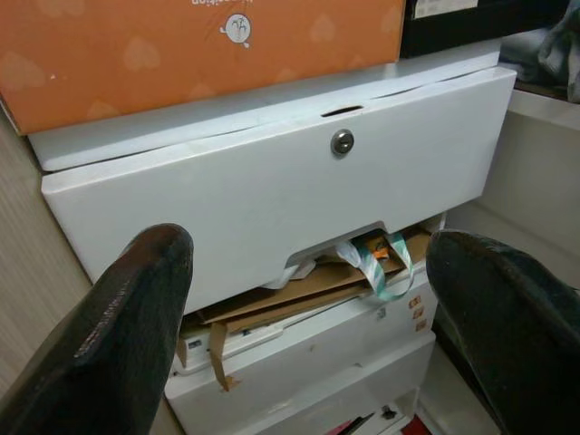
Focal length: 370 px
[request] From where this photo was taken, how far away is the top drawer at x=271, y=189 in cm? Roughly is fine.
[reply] Its depth is about 29 cm.
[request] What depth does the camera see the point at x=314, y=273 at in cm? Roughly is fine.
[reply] That's 43 cm.
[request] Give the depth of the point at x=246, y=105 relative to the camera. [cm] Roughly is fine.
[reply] It's about 27 cm away.
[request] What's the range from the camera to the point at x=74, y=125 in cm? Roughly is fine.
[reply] Looks like 22 cm.
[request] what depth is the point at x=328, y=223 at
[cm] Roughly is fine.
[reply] 34 cm.
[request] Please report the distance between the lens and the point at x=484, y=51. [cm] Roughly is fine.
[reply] Estimated at 34 cm.
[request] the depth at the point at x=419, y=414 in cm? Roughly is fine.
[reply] The camera is 77 cm from the point at x=419, y=414.
